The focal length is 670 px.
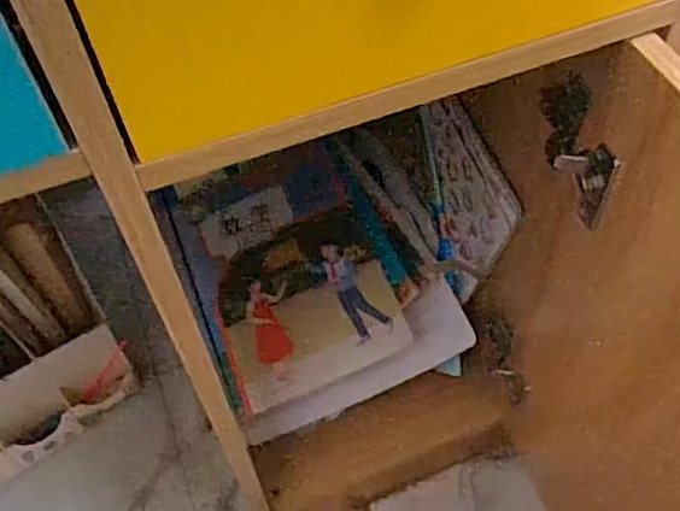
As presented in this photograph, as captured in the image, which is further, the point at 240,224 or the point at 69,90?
the point at 240,224

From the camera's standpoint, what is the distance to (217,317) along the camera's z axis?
697mm

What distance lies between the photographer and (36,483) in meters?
0.80

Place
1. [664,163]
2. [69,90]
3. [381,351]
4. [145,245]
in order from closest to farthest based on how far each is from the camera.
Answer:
[69,90] → [145,245] → [664,163] → [381,351]

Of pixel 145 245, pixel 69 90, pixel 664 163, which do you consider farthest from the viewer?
pixel 664 163

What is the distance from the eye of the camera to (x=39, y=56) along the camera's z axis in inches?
8.81

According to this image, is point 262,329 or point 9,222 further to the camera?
point 9,222

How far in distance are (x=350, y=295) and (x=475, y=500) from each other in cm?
27.5

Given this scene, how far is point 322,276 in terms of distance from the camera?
2.264 feet

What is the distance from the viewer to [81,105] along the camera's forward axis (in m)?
0.24

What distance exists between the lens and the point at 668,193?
1.142ft

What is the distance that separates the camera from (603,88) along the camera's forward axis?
37.3 cm

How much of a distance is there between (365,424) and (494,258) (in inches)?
9.61

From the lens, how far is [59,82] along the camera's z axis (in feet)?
0.77

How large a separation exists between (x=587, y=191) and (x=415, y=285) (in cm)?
29.3

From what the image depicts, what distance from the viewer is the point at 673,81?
318 mm

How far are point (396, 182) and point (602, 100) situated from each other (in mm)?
346

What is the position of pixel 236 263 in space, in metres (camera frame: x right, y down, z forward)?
(-0.109, 0.008, 0.710)

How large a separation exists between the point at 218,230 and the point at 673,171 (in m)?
0.49

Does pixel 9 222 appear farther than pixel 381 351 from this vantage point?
Yes

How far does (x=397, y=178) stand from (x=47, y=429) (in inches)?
19.49

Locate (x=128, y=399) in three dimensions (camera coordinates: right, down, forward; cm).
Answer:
(-25.9, 17.6, 82.6)

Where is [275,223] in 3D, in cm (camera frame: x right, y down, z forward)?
(-6.9, -3.4, 71.9)
